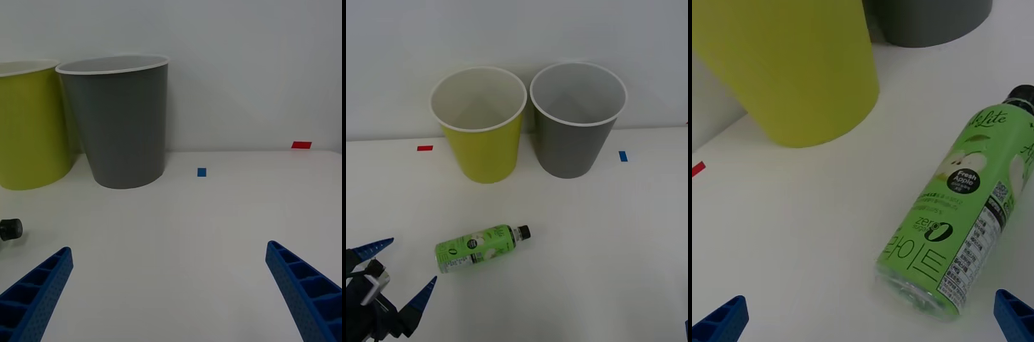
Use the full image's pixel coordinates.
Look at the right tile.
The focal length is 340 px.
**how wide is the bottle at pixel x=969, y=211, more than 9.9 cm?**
no

